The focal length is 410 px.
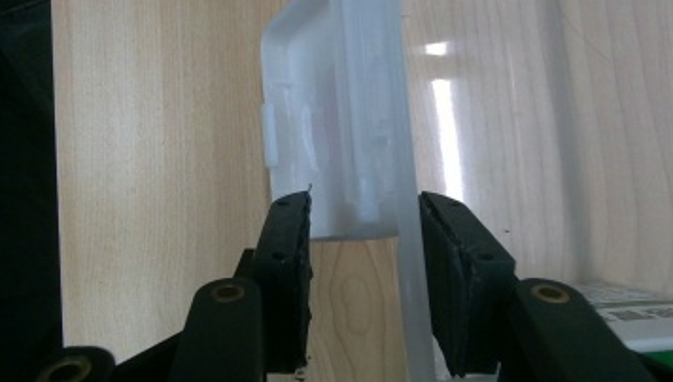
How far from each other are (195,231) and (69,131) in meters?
0.08

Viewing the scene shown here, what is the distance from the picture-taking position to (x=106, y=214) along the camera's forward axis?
18.0 centimetres

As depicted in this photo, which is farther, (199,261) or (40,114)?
(40,114)

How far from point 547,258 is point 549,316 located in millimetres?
119

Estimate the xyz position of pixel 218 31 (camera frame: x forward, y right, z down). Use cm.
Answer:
(18.6, -5.3, -7.2)

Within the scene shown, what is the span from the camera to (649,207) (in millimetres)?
169

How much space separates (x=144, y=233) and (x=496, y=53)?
0.17 meters

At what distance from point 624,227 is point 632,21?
0.09 metres

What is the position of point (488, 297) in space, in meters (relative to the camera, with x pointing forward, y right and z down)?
(0.072, 0.027, 0.019)

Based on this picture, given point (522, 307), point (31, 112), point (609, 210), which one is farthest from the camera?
point (31, 112)

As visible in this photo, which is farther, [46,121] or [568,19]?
[46,121]

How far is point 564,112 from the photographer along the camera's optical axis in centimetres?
17.5

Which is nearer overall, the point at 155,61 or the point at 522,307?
the point at 522,307

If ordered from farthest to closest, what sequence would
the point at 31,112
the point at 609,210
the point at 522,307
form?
the point at 31,112 > the point at 609,210 > the point at 522,307

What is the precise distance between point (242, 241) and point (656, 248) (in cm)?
17.1

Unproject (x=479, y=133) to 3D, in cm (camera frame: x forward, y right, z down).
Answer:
(17.5, 6.0, -2.4)

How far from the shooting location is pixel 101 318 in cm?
17.6

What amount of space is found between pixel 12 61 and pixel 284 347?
28.2cm

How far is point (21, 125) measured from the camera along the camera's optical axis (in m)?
0.24

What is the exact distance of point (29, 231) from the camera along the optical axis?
0.719 ft

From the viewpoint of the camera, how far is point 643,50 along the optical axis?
0.576 feet

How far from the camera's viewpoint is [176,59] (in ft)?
0.61

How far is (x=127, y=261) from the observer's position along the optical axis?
17.8cm
